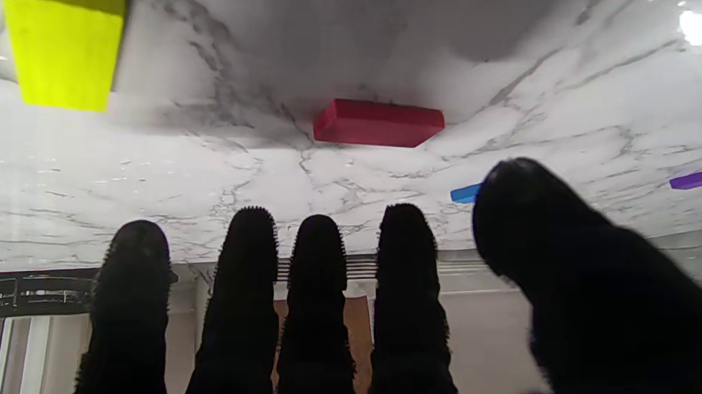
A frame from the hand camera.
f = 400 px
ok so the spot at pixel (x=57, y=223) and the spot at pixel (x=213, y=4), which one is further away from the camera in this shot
the spot at pixel (x=57, y=223)
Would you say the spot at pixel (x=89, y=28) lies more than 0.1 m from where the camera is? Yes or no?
no
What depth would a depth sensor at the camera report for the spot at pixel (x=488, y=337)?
about 0.709 m
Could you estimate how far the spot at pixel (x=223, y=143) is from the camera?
about 0.151 m
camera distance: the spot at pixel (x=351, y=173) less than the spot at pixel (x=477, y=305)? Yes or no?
yes
